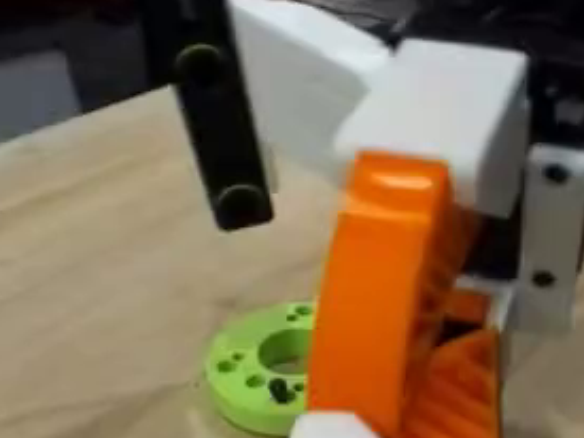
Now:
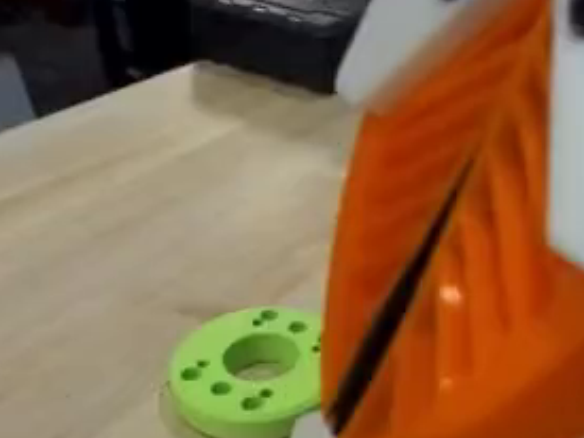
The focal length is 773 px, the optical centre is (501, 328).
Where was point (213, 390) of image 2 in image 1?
[247, 382]
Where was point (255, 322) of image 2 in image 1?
[290, 317]
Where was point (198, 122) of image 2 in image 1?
hidden
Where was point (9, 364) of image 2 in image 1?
[52, 351]
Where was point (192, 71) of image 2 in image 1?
hidden
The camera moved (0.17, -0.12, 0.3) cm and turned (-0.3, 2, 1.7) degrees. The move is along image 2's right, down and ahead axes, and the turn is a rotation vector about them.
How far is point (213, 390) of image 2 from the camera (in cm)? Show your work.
In image 1: (247, 382)
Lens distortion: small
With the camera's turn undone = (247, 382) rotated by (0.3, -2, -1.7) degrees = (219, 387)
Shift in x = 219 - 213 = 6 px, too small to triangulate
Depth ≈ 37.9 cm
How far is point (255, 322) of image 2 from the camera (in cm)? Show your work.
In image 1: (290, 317)
Lens distortion: small
With the camera's turn undone = (290, 317) rotated by (0.3, -2, -1.7) degrees = (260, 320)
Shift in x = 260 - 255 = 5 px, too small to triangulate
Depth ≈ 42.0 cm
